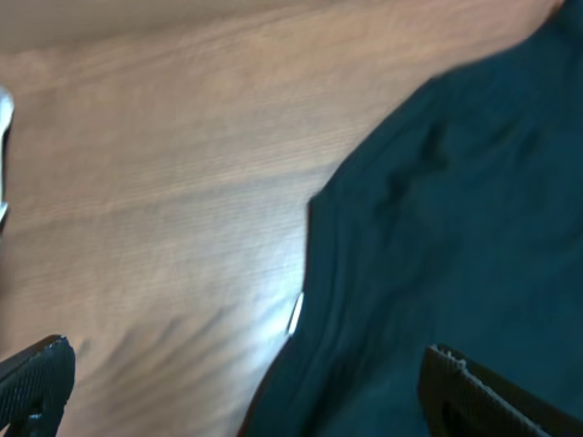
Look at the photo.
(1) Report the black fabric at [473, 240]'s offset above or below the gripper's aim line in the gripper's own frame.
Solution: 7.0cm down.
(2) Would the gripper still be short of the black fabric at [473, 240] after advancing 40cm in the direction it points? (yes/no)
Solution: No.
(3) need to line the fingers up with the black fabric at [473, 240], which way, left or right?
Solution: Right.
